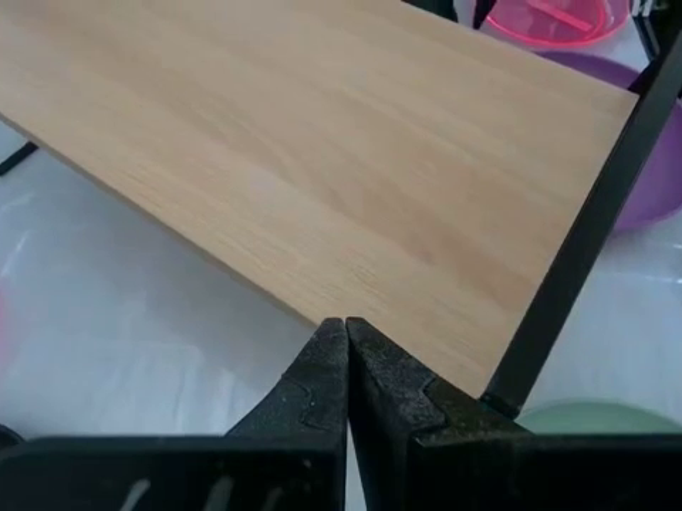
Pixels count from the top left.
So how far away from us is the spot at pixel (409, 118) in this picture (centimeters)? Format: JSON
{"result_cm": 24.4}

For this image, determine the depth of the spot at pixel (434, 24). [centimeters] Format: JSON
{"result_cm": 28.1}

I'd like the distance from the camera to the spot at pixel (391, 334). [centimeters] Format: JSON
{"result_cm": 18.3}

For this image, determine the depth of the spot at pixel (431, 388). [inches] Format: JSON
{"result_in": 2.7}

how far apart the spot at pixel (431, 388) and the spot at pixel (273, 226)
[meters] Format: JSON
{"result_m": 0.145}

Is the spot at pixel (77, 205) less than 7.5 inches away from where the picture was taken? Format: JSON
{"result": false}

